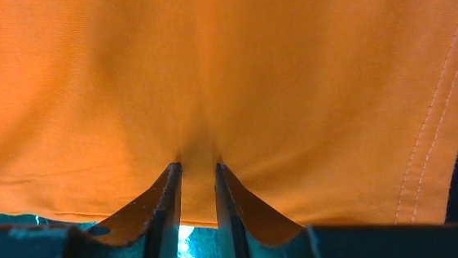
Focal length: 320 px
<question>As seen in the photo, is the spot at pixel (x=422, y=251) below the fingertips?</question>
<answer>Yes</answer>
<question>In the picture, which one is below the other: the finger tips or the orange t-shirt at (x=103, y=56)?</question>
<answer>The finger tips</answer>
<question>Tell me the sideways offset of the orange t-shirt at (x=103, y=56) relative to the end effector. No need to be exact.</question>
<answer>Left by 4 centimeters</answer>
